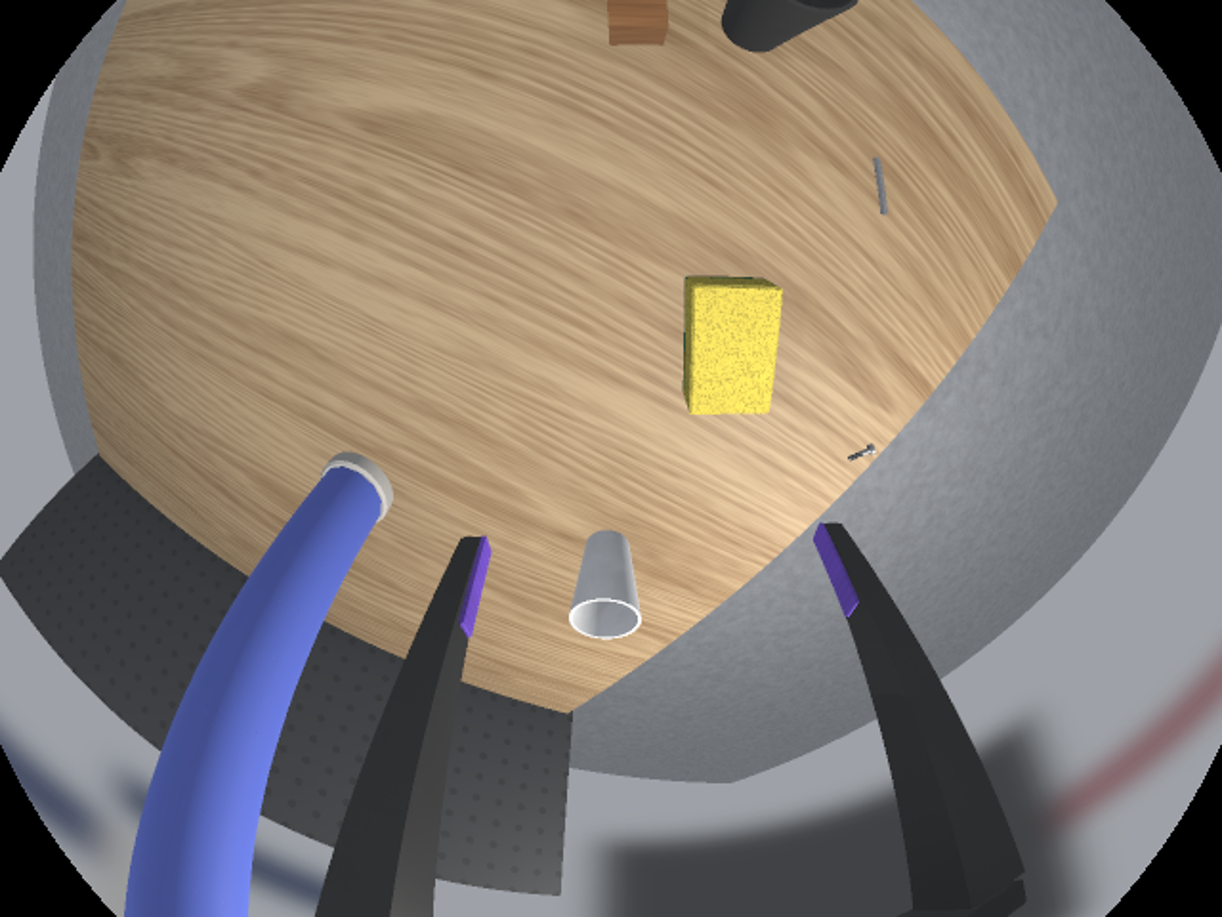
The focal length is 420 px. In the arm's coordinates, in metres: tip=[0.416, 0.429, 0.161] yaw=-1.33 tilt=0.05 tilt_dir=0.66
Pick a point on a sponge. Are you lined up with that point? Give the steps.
Sponge: at (730, 344)
Spot straight below the gripper: (632, 308)
Offset right in the image ≈ 0.070 m
Offset up in the image ≈ -0.017 m
Image right, in the arm's axes = (cos(yaw), sin(yaw)) = (cos(-1.33), sin(-1.33)) = (0.238, -0.971)
Image up, in the arm's axes = (-sin(yaw), cos(yaw)) = (0.971, 0.238)
Move = offset right × image right + offset up × image up = 0.070 × (0.238, -0.971) + (-0.017) × (0.971, 0.238) = (0.000, -0.072) m
Goal = tip + move = (0.416, 0.429) + (0.000, -0.072) = (0.416, 0.357) m
Distance to move = √(0.000² + (-0.072)²) = 0.072 m
Lined up (within 0.02 m)? 0.072 ≥ 0.02, so no
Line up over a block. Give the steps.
Block: at (636, 21)
Spot straight below the gripper: (632, 308)
Offset right in the image ≈ 0.006 m
Offset up in the image ≈ 0.217 m
Image right, in the arm's axes = (cos(yaw), sin(yaw)) = (cos(-1.33), sin(-1.33)) = (0.238, -0.971)
Image up, in the arm's axes = (-sin(yaw), cos(yaw)) = (0.971, 0.238)
Move = offset right × image right + offset up × image up = 0.006 × (0.238, -0.971) + 0.217 × (0.971, 0.238) = (0.212, 0.046) m
Goal = tip + move = (0.416, 0.429) + (0.212, 0.046) = (0.628, 0.475) m
Distance to move = √(0.212² + 0.046²) = 0.217 m
Lined up to begin with (within 0.02 m)? 0.217 ≥ 0.02, so no
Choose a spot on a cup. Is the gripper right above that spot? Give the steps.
Cup: at (606, 583)
Spot straight below the gripper: (632, 308)
Offset right in the image ≈ -0.026 m
Offset up in the image ≈ -0.225 m
Image right, in the arm's axes = (cos(yaw), sin(yaw)) = (cos(-1.33), sin(-1.33)) = (0.238, -0.971)
Image up, in the arm's axes = (-sin(yaw), cos(yaw)) = (0.971, 0.238)
Move = offset right × image right + offset up × image up = -0.026 × (0.238, -0.971) + (-0.225) × (0.971, 0.238) = (-0.225, -0.028) m
Goal = tip + move = (0.416, 0.429) + (-0.225, -0.028) = (0.191, 0.401) m
Distance to move = √((-0.225)² + (-0.028)²) = 0.227 m
Lined up (within 0.02 m)? 0.227 ≥ 0.02, so no
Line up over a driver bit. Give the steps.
Driver bit: at (881, 184)
Spot straight below the gripper: (632, 308)
Offset right in the image ≈ 0.203 m
Offset up in the image ≈ 0.122 m
Image right, in the arm's axes = (cos(yaw), sin(yaw)) = (cos(-1.33), sin(-1.33)) = (0.238, -0.971)
Image up, in the arm's axes = (-sin(yaw), cos(yaw)) = (0.971, 0.238)
Move = offset right × image right + offset up × image up = 0.203 × (0.238, -0.971) + 0.122 × (0.971, 0.238) = (0.167, -0.168) m
Goal = tip + move = (0.416, 0.429) + (0.167, -0.168) = (0.583, 0.261) m
Distance to move = √(0.167² + (-0.168)²) = 0.237 m
Lined up to begin with (within 0.02 m)? 0.237 ≥ 0.02, so no
